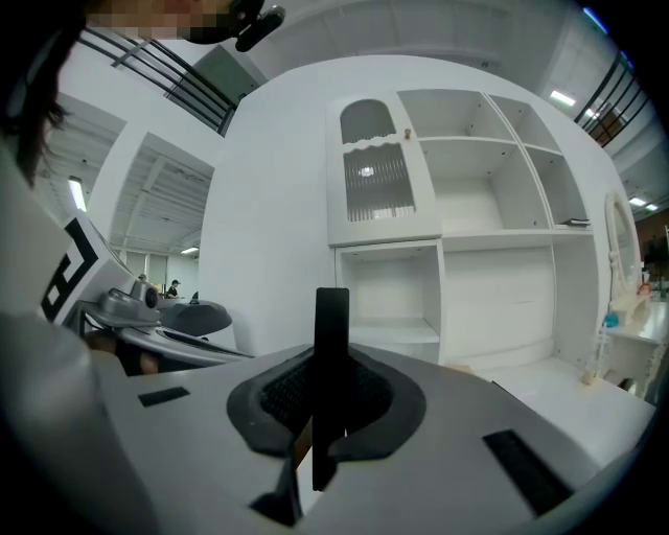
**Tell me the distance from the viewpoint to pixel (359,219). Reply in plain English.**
Roughly 41.7 centimeters.

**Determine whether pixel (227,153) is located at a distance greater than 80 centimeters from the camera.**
yes

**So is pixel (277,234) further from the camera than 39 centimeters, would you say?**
yes

